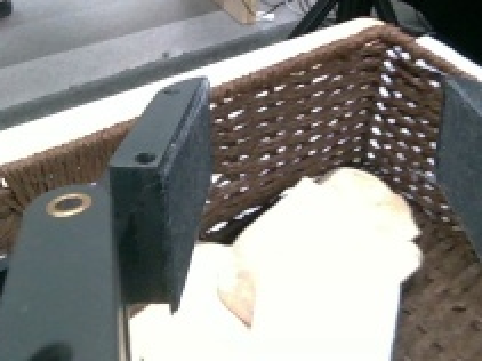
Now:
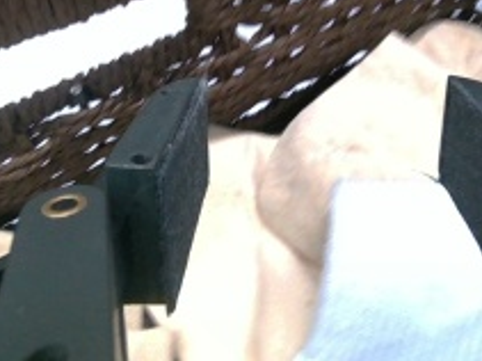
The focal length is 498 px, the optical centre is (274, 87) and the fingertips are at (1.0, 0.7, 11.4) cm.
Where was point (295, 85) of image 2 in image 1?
[244, 211]
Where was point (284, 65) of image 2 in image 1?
[236, 197]
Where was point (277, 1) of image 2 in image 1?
[231, 159]
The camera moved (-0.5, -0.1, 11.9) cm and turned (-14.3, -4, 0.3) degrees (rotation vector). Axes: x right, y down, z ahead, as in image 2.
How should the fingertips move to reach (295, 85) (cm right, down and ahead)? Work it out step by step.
In image 1: (244, 211)
Lens distortion: small
With the camera's turn undone = (244, 211) rotated by (14.3, 4, -0.3) degrees = (280, 84)
Parallax in x = 280 - 295 = -15 px
Pixels from centre = 280 - 274 = 6 px
Depth = (focal length · move right - pixels from centre · move ahead) / parallax = (498 · (-0.5) - 6 · 11.9) / (-15) = (-249 - 71.4) / (-15) = -320.4 / (-15) = 21.4 cm
Right of the camera = (x - centre x) · depth / focal length = (295 - 274) · 21.4 / 498 = 0.9 cm
Down from the camera = (y - centre y) · depth / focal length = (85 - 87) · 21.4 / 498 = -0.1 cm
From the fingertips = (right, down, depth) - fingertips = (0.9, -0.1, 21.4) - (1.0, 0.7, 11.4) = (-0.1, -0.8, 10.0) cm
Would the fingertips close on that exact spot? no
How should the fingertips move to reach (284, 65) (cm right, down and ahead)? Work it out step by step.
In image 1: (236, 197)
Lens distortion: small
With the camera's turn undone = (236, 197) rotated by (14.3, 4, -0.3) degrees = (272, 71)
Parallax in x = 272 - 284 = -12 px
Pixels from centre = 272 - 274 = -2 px
Depth = (focal length · move right - pixels from centre · move ahead) / parallax = (498 · (-0.5) - (-2) · 11.9) / (-12) = (-249 - (-23.8)) / (-12) = -225.2 / (-12) = 18.8 cm
Right of the camera = (x - centre x) · depth / focal length = (284 - 274) · 18.8 / 498 = 0.4 cm
Down from the camera = (y - centre y) · depth / focal length = (65 - 87) · 18.8 / 498 = -0.8 cm
From the fingertips = (right, down, depth) - fingertips = (0.4, -0.8, 18.8) - (1.0, 0.7, 11.4) = (-0.6, -1.5, 7.4) cm
Would the fingertips close on that exact spot? no
